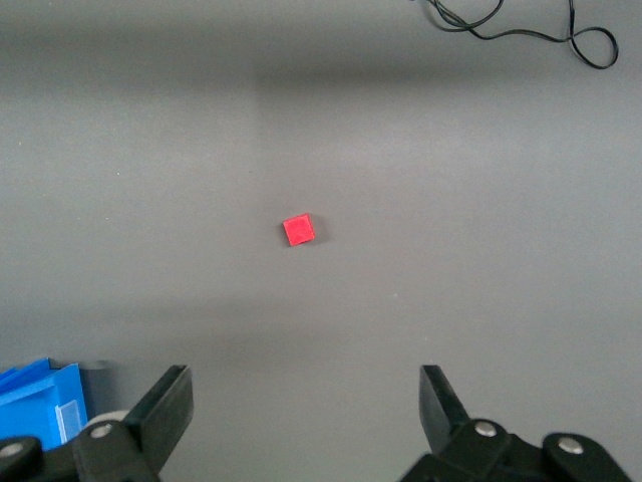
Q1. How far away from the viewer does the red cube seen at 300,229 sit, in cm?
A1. Estimated at 57.3 centimeters.

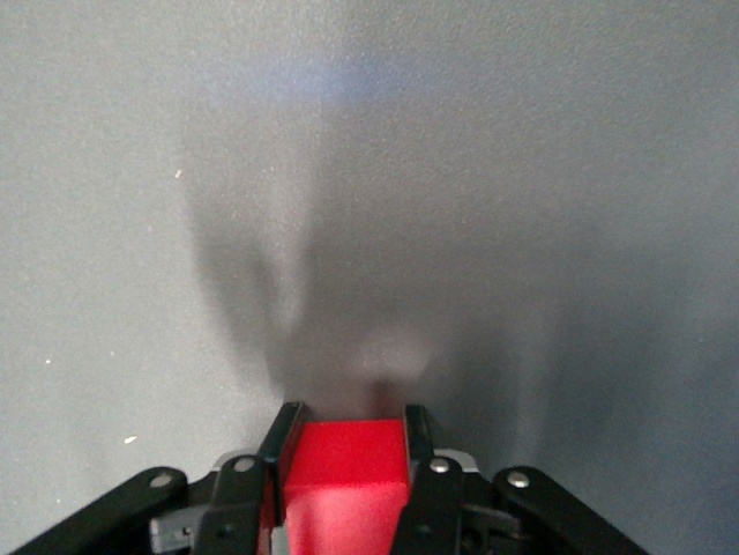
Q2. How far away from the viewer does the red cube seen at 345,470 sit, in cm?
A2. Estimated at 12.8 centimeters.

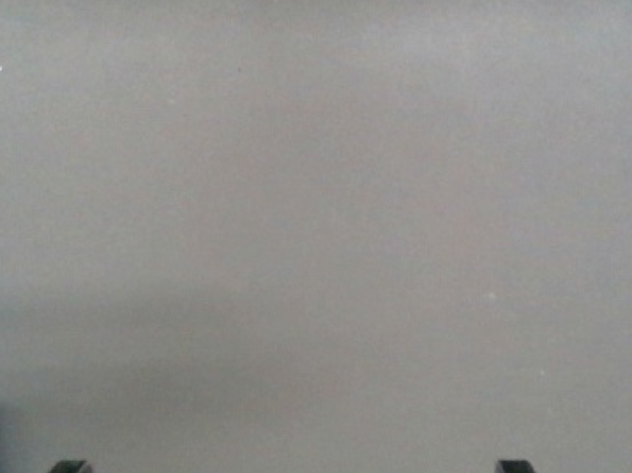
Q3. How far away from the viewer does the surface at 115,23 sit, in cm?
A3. Estimated at 56.0 centimeters.

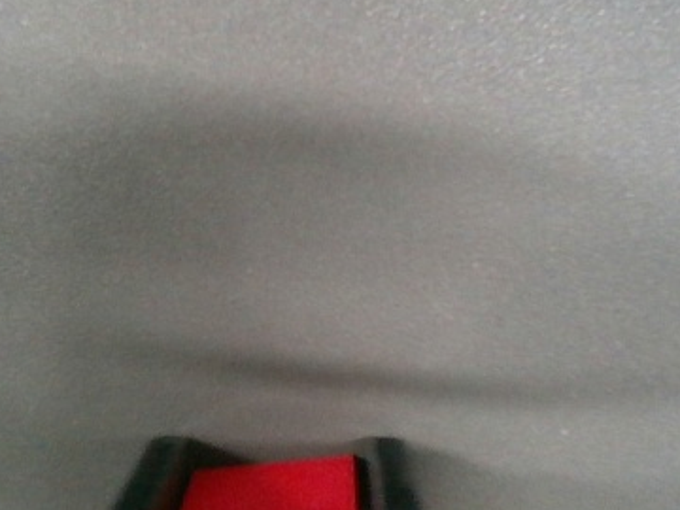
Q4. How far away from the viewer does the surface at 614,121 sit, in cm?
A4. Estimated at 14.1 centimeters.

